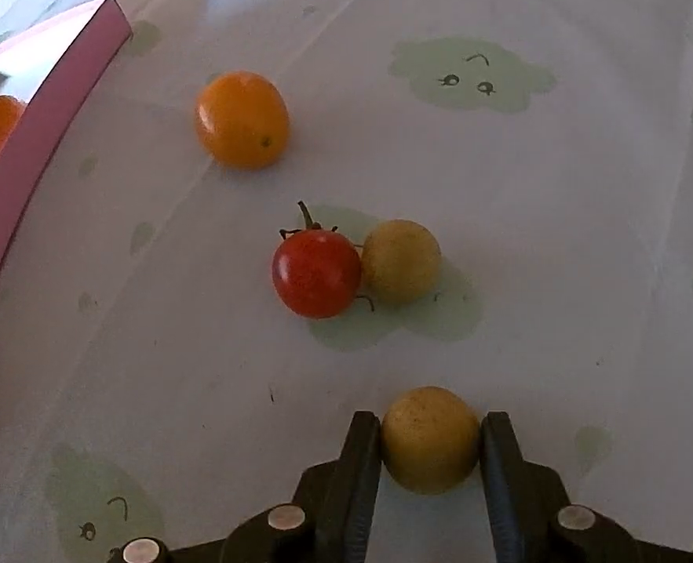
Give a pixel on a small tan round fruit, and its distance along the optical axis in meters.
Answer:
(428,456), 0.106 meters

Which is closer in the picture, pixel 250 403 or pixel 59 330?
pixel 250 403

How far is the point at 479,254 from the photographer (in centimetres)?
14.3

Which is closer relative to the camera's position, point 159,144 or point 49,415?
point 49,415

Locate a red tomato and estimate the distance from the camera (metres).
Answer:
[316, 274], 0.132 metres

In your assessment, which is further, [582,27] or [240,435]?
[582,27]

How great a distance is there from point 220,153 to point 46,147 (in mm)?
122

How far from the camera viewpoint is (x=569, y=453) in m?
0.113

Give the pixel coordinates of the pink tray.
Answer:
(9,221)

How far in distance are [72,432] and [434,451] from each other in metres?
0.130

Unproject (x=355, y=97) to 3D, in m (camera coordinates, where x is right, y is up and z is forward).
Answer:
(0.002, 0.073, 0.182)

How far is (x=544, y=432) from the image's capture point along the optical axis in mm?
117

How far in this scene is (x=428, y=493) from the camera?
0.367 ft

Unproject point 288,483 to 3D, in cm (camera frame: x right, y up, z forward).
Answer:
(-1.8, -5.6, 12.7)

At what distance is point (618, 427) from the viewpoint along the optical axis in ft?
0.366

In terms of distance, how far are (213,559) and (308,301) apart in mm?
76

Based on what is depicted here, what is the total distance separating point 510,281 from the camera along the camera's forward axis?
0.137 meters

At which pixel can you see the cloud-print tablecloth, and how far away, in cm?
(676,221), 13.1 cm

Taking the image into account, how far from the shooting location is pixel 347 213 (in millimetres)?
160

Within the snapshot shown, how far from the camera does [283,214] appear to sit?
16.5 centimetres
